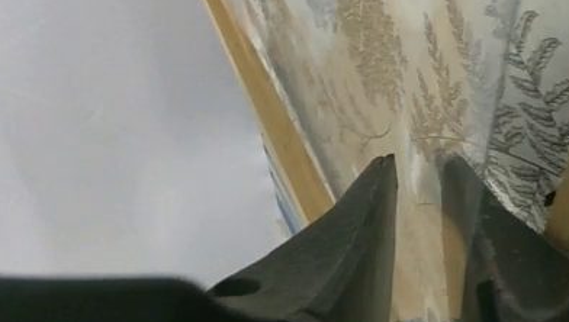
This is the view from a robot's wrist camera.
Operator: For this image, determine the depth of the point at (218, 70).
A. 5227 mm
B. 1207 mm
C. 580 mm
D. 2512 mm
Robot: C
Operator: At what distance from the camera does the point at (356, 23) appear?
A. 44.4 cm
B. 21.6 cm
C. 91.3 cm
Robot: B
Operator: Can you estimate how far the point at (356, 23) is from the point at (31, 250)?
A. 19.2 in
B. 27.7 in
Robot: A
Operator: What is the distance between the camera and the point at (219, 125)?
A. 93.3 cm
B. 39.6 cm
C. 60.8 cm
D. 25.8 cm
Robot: C
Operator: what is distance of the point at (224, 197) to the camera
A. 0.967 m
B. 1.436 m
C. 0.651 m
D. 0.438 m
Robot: C
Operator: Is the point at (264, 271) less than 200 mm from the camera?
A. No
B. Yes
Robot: B
